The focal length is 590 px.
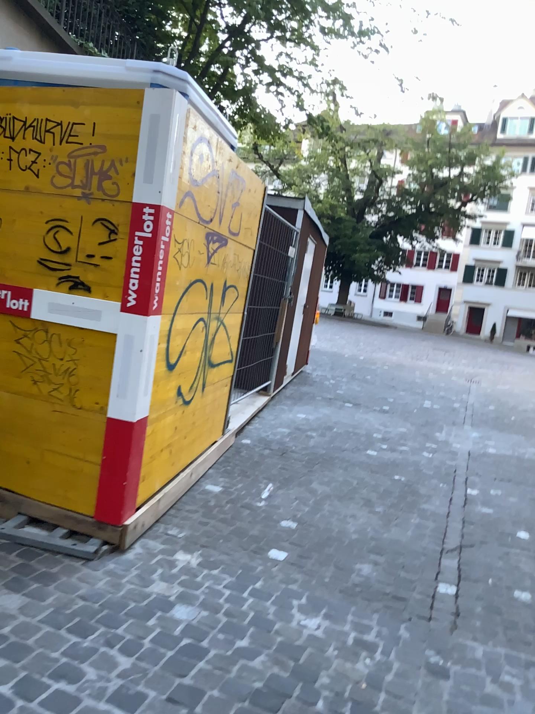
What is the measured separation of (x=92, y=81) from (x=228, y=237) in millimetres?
1331

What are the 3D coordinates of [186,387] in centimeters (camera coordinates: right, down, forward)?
(-48, 23, 359)

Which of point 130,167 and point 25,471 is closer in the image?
point 130,167

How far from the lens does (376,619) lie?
2.60 meters

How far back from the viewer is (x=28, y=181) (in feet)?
9.61

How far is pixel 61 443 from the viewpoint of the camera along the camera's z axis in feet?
9.54

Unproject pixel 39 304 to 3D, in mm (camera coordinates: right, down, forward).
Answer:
(-1103, -219, 2869)

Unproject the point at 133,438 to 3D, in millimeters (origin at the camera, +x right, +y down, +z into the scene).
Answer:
(-640, 427, 2852)

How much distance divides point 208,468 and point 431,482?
1.86m

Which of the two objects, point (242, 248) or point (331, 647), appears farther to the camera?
point (242, 248)

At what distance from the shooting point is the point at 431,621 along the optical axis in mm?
2625

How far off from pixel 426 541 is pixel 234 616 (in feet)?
5.38

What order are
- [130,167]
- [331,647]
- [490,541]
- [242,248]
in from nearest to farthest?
[331,647], [130,167], [490,541], [242,248]

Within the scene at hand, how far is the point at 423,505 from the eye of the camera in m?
4.30

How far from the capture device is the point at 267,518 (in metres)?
3.56

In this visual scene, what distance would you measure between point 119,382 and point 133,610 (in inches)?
39.1

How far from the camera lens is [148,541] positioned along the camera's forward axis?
2.98m

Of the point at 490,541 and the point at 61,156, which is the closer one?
the point at 61,156

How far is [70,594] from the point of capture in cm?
238

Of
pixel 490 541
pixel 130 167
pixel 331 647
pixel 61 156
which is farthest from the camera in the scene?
pixel 490 541

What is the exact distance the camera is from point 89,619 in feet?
7.34

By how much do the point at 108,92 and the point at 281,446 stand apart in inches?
123

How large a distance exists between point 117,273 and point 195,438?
1.57 meters
